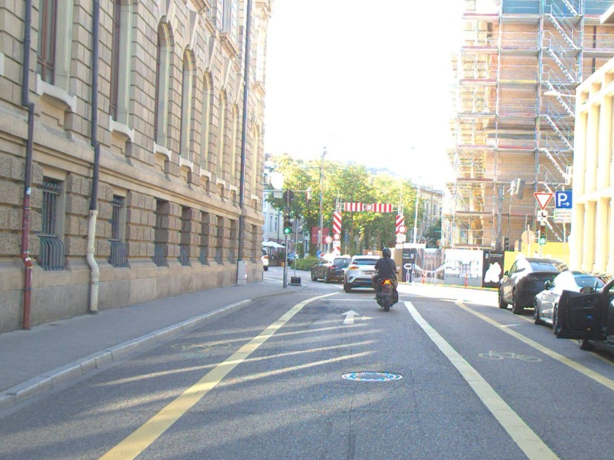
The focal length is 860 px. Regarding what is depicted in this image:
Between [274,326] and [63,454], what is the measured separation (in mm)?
11906

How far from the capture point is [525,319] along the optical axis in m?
22.6

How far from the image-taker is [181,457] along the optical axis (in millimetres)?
6912

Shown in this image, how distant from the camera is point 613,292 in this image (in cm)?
1466

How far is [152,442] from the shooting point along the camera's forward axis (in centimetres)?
728

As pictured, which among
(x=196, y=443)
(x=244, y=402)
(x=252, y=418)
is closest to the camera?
(x=196, y=443)

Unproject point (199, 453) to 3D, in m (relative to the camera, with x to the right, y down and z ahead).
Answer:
(-0.84, 1.67, 6.81)

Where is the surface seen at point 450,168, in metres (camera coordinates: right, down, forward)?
(11.05, -4.51, 65.79)

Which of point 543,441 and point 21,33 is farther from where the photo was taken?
point 21,33

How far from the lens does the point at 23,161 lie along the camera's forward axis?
1475cm

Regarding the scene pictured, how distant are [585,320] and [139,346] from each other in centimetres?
741

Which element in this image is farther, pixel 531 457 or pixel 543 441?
pixel 543 441

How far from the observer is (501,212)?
55900 mm

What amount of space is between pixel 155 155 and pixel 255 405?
1582 centimetres

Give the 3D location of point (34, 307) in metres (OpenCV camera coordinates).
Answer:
(-4.61, 1.25, 15.04)

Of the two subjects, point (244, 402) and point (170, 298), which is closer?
point (244, 402)

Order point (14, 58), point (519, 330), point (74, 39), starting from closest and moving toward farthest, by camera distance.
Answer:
point (14, 58) < point (74, 39) < point (519, 330)

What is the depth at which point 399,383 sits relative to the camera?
33.7ft

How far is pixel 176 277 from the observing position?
85.8 feet

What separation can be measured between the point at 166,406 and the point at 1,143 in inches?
257

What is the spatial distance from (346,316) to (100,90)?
7.71 m

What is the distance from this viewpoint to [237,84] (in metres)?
37.6

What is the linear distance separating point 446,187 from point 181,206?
33.9 meters
